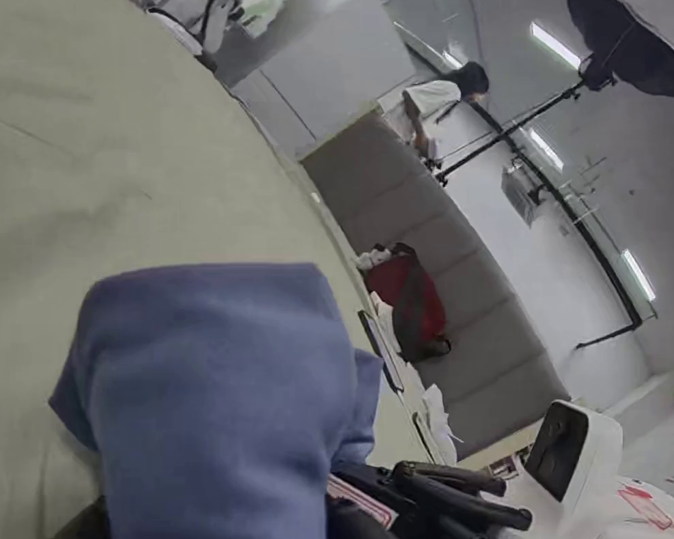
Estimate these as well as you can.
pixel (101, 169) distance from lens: 0.193 m
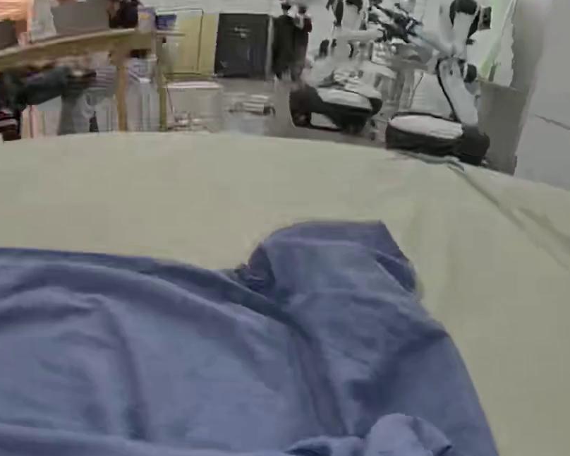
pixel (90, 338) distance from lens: 0.254 m
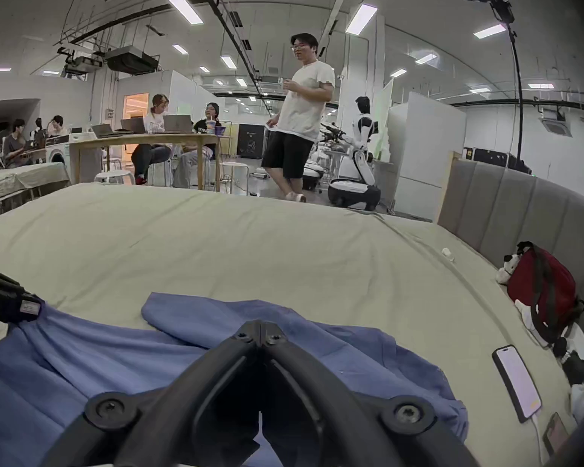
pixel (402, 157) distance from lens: 2.614 m
